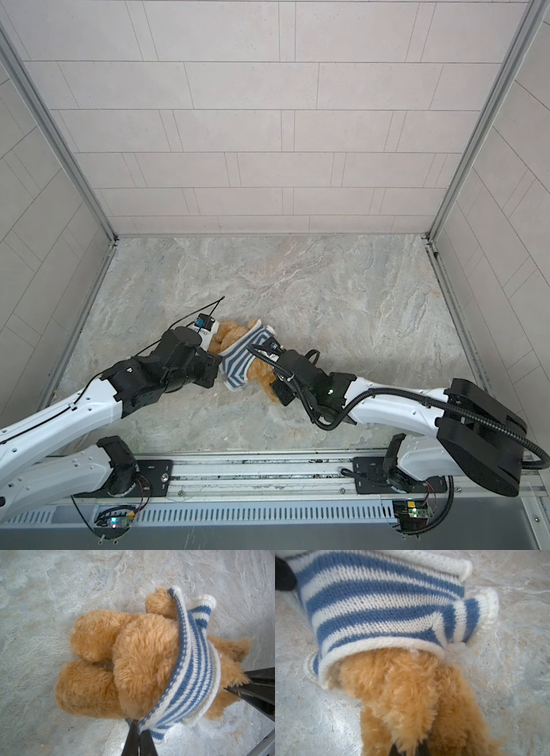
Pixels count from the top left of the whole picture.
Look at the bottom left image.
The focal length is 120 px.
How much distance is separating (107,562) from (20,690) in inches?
11.11

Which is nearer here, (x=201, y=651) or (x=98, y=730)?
(x=201, y=651)

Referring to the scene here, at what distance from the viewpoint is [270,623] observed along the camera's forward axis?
33.2cm

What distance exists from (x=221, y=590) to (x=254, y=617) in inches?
4.63

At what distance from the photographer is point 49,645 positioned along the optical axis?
0.197m

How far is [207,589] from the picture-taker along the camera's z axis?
0.314 m

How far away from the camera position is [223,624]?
0.961 feet

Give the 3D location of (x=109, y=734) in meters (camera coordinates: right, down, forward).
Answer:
(-0.045, 0.121, 0.178)

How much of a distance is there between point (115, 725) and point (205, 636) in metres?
0.177

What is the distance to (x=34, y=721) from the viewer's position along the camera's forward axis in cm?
16.4

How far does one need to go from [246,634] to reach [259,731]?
0.214m

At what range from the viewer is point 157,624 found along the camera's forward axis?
9.8 cm

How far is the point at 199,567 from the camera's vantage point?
0.331 meters

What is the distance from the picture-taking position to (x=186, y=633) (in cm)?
9.2

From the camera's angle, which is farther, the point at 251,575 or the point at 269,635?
the point at 251,575

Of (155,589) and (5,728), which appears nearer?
(5,728)

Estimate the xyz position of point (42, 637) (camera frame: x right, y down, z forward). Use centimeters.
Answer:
(-16.1, -2.4, 19.9)
